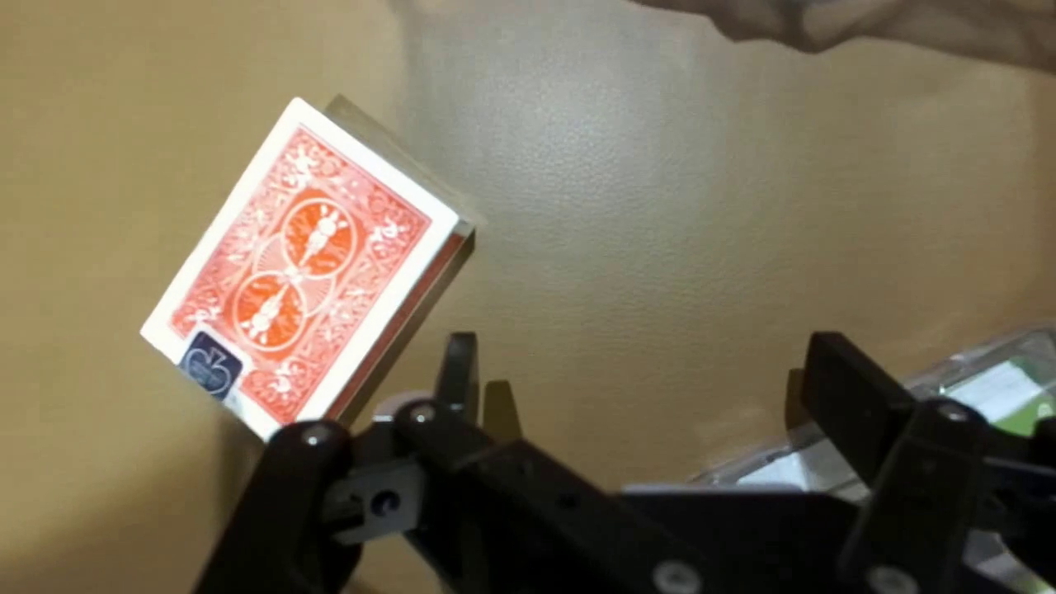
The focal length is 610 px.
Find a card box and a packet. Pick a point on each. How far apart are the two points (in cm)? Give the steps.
Card box: at (300, 264), depth: about 18.9 cm
Packet: at (993, 393), depth: about 17.3 cm
Difference in the image plane: about 20.8 cm
Depth difference = 18.9 - 17.3 = 1.6 cm
Total distance = sqrt(difference in the image plane^2 + depth difference^2) = sqrt(20.8^2 + 1.6^2) = 20.9 cm
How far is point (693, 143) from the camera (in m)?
0.19
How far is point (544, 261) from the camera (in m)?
0.20
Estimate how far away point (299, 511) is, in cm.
8.8
